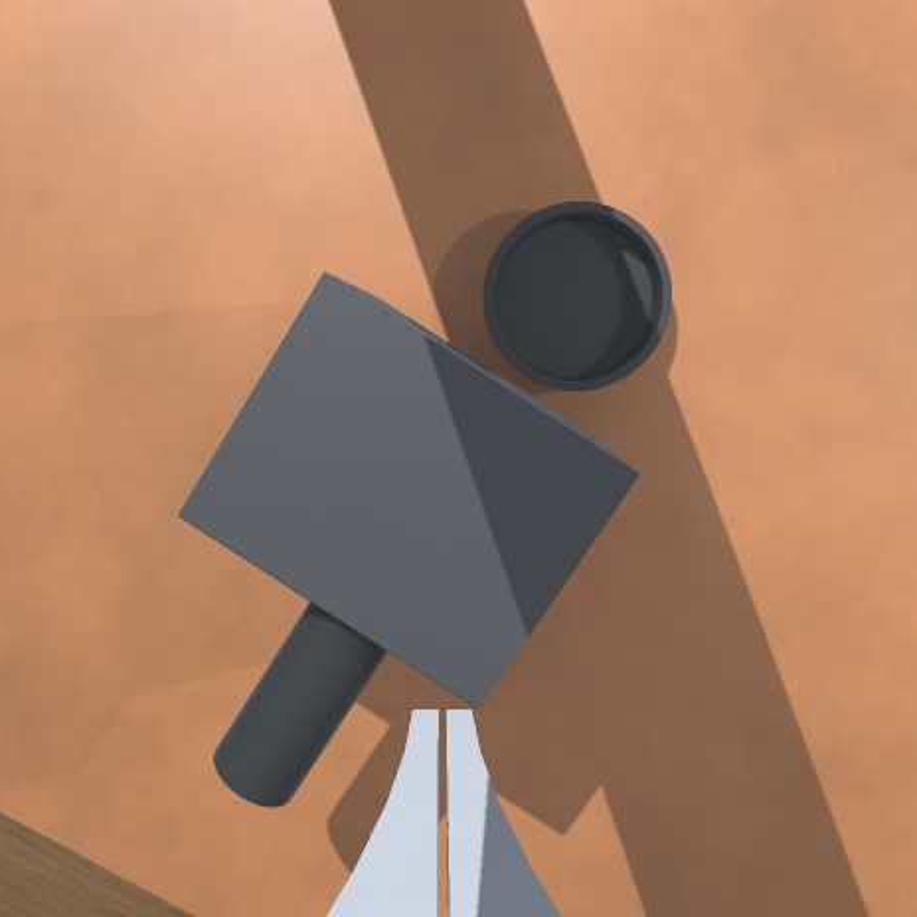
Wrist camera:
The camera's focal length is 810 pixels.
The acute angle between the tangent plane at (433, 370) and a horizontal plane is 0°.
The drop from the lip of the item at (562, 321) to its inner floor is 10 mm.
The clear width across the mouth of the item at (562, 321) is 53 mm.
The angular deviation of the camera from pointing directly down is 8°.
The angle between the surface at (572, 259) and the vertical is 90°.
